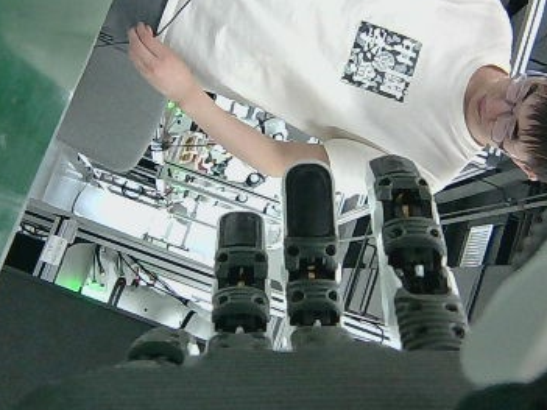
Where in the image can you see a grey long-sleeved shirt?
not in view

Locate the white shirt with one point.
(338, 38)

